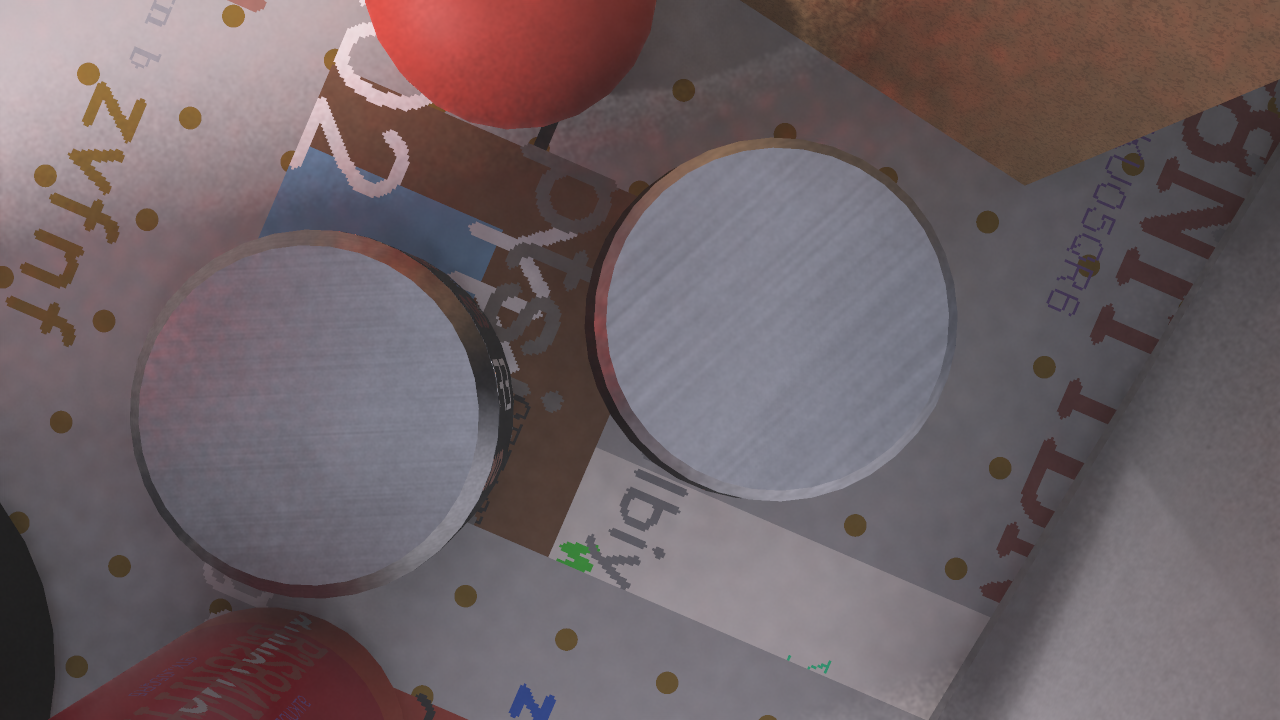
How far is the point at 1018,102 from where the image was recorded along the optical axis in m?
0.217

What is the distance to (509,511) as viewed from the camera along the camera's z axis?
0.261 metres

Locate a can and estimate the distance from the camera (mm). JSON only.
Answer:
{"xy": [320, 412], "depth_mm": 225}

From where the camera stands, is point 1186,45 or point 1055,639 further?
point 1055,639

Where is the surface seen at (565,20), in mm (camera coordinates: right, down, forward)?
(-15, -70, 204)

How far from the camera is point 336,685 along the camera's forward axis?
0.751 feet

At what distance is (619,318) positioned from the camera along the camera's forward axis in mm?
157

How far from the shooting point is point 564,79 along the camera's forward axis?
214 millimetres

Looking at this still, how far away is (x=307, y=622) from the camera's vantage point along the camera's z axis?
0.817ft

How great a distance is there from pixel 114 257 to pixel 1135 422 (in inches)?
10.23

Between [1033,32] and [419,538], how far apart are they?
165mm

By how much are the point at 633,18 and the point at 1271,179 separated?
0.163m

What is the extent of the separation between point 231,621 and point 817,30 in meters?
0.204

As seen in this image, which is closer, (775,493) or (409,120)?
(775,493)

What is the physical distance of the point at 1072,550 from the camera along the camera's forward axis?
22.9 cm

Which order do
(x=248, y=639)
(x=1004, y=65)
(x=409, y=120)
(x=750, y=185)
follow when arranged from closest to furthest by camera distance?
(x=750, y=185)
(x=1004, y=65)
(x=248, y=639)
(x=409, y=120)

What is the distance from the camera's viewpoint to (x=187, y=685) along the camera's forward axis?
0.198 m

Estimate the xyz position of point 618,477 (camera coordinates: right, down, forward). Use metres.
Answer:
(-0.006, 0.031, 0.260)
